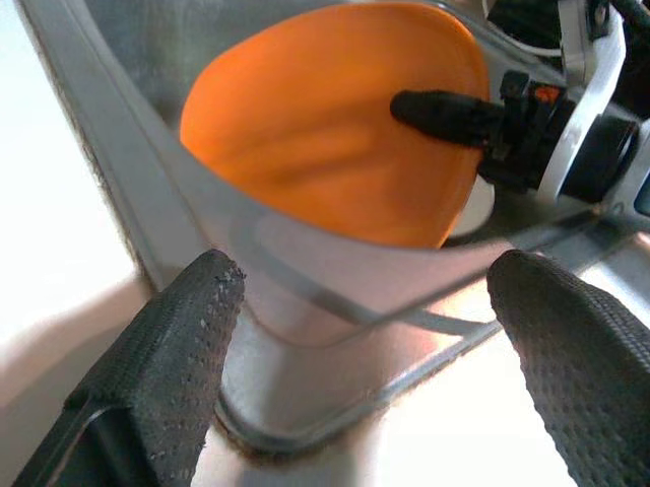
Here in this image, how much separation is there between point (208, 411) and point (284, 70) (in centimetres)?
29.0

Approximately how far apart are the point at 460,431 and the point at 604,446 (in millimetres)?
64

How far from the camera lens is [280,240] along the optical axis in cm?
14.9

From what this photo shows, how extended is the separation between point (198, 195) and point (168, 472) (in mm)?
107

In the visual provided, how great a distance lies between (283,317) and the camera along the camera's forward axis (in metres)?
0.124

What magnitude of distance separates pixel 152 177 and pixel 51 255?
4.5 centimetres

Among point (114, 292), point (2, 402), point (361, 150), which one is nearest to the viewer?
point (2, 402)

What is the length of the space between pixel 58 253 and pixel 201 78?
0.263 m

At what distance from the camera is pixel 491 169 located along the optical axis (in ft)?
0.793

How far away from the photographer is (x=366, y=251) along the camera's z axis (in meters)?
0.157

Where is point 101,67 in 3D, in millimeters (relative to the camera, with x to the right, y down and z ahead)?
(-109, -86, 196)

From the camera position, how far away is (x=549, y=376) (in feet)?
0.257

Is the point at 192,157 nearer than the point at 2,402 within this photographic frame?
No

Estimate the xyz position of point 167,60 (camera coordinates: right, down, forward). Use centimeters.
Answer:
(-14.8, -17.0, 37.5)

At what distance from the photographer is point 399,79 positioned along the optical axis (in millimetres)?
281

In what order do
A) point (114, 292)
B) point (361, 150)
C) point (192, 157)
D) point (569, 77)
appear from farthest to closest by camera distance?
point (361, 150) > point (569, 77) > point (192, 157) > point (114, 292)

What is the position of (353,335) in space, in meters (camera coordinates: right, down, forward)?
(0.008, 0.028, 0.126)

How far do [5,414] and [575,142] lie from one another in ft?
0.804

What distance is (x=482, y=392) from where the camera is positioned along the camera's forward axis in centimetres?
13.3

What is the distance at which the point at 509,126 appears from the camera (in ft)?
0.752

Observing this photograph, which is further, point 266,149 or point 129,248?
point 266,149

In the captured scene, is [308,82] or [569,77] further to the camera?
[308,82]

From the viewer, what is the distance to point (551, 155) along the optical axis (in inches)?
8.45
